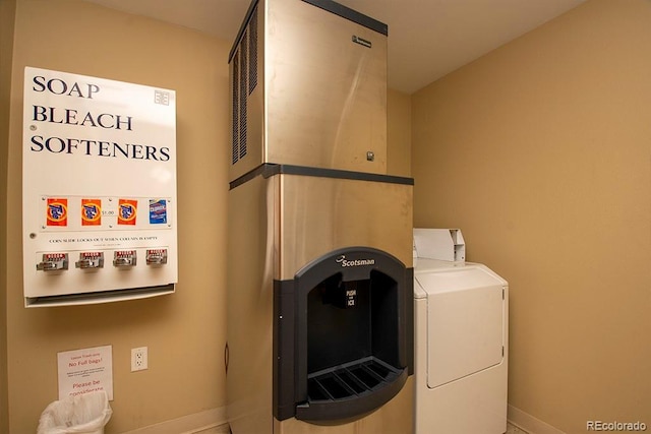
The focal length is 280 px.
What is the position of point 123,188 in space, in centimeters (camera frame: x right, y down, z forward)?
(-84, -12, 118)

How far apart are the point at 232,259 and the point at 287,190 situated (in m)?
0.69

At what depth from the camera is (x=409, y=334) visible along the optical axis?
115cm

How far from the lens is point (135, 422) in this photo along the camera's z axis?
140 centimetres

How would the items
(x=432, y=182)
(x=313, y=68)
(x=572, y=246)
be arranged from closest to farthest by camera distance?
(x=313, y=68)
(x=572, y=246)
(x=432, y=182)

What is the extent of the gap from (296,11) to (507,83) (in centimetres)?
136

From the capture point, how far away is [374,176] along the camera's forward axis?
1075 millimetres

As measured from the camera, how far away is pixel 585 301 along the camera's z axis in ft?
4.48

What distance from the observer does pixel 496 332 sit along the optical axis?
1.49 metres

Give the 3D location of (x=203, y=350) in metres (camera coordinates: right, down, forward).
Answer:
(-0.67, 0.73, 1.56)

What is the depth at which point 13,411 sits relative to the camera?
47.5 inches

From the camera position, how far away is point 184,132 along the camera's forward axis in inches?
61.2

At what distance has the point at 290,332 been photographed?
0.89 m

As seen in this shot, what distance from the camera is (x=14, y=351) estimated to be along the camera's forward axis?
121cm

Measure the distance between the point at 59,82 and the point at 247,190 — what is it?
81cm

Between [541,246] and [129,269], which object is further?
[541,246]

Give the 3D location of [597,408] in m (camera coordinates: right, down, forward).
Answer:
(1.26, 0.89, 1.32)

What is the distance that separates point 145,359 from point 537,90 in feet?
8.21

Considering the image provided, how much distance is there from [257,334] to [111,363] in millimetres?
887

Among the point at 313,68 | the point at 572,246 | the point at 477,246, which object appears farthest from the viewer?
the point at 477,246

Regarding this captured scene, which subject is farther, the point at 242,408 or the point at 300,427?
the point at 242,408

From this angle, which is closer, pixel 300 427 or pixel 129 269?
pixel 300 427

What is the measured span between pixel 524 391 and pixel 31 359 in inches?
96.4
